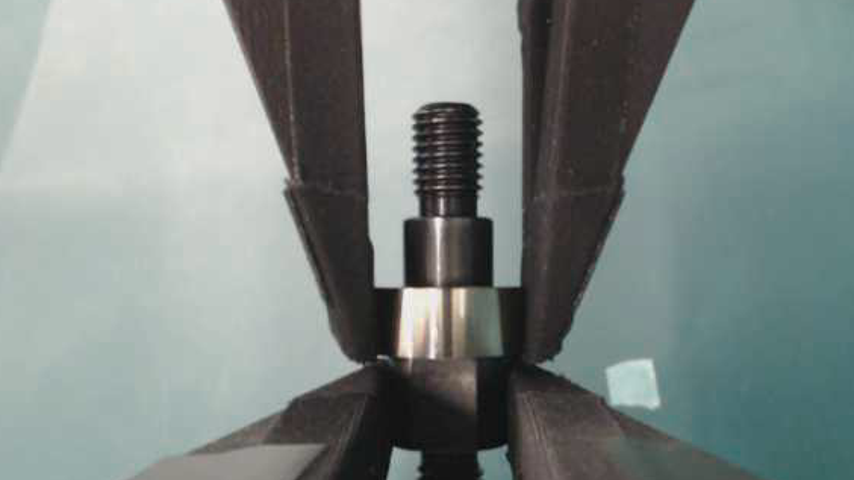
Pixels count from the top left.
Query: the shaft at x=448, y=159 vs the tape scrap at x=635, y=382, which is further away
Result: The tape scrap
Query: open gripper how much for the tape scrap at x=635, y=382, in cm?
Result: 1.2 cm
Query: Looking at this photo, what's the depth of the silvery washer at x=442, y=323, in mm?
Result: 149 mm
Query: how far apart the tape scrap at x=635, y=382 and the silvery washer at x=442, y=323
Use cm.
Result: 9.6 cm
